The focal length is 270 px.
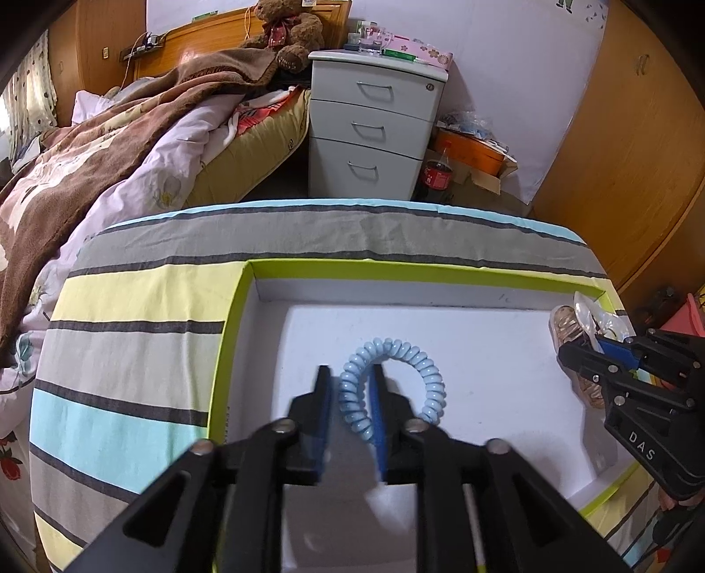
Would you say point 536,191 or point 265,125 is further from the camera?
point 536,191

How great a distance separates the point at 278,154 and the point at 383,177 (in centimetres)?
36.0

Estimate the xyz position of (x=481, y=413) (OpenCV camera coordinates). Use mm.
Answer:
(73, 60, 127)

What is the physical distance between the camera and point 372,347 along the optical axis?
0.14 metres

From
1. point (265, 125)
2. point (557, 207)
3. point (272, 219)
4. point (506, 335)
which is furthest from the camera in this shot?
point (557, 207)

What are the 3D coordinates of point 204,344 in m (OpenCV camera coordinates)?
(-0.080, 0.023, 0.133)

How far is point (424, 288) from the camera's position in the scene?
0.489ft

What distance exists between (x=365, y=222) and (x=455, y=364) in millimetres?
121

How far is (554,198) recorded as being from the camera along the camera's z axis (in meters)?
0.85

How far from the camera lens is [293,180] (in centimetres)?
99.3

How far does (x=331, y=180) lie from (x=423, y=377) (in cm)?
91.8

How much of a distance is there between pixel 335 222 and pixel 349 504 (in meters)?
0.18

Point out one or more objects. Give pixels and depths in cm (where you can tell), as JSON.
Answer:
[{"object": "light blue spiral coil band", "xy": [396, 380]}, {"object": "striped cloth", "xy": [132, 318], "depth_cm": 13.5}, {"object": "brown blanket", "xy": [87, 154]}]

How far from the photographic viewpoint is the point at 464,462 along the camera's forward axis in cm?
6.1

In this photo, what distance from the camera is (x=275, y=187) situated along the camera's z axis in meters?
0.98

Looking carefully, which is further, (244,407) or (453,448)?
(244,407)

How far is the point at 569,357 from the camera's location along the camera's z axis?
0.13 metres

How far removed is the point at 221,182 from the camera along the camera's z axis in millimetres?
533
